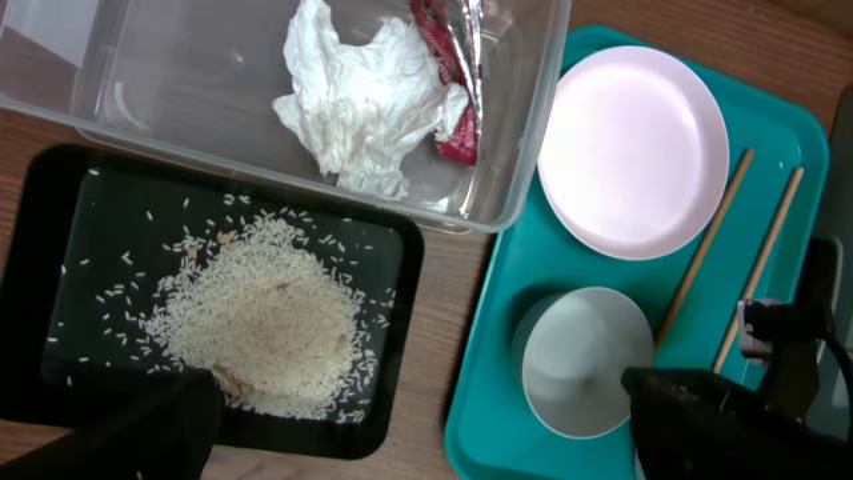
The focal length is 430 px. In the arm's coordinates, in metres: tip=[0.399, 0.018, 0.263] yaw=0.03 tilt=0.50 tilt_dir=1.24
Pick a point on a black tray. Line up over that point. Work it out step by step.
Black tray: at (81, 222)
Spot straight below the gripper: (364, 284)
Error right in the image ≈ -0.210 m
Error up in the image ≈ 0.047 m
Image right, in the arm's axes = (cos(yaw), sin(yaw)) = (cos(0.03), sin(0.03)) = (1.000, 0.030)
Image up, in the arm's axes = (-sin(yaw), cos(yaw)) = (-0.030, 1.000)
Move = error right × image right + error up × image up = -0.210 × (1.000, 0.030) + 0.047 × (-0.030, 1.000) = (-0.211, 0.041) m
Goal = tip + move = (0.399, 0.018) + (-0.211, 0.041) = (0.188, 0.059) m
Distance to move = √((-0.211)² + 0.041²) = 0.215 m
Lined up to begin with (within 0.02 m)? 0.215 ≥ 0.02, so no
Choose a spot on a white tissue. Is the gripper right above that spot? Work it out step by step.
White tissue: at (371, 100)
Spot straight below the gripper: (364, 284)
Error right in the image ≈ 0.002 m
Error up in the image ≈ 0.141 m
Image right, in the arm's axes = (cos(yaw), sin(yaw)) = (cos(0.03), sin(0.03)) = (1.000, 0.030)
Image up, in the arm's axes = (-sin(yaw), cos(yaw)) = (-0.030, 1.000)
Move = error right × image right + error up × image up = 0.002 × (1.000, 0.030) + 0.141 × (-0.030, 1.000) = (-0.002, 0.141) m
Goal = tip + move = (0.399, 0.018) + (-0.002, 0.141) = (0.397, 0.159) m
Distance to move = √((-0.002)² + 0.141²) = 0.141 m
Lined up (within 0.02 m)? 0.141 ≥ 0.02, so no
